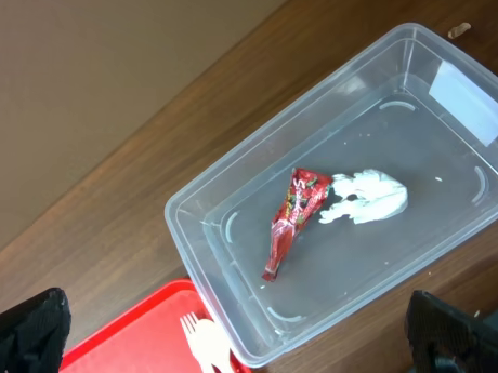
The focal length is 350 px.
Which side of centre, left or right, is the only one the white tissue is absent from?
Left
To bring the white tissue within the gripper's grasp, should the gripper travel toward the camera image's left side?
No
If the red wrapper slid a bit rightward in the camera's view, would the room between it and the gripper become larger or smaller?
Larger
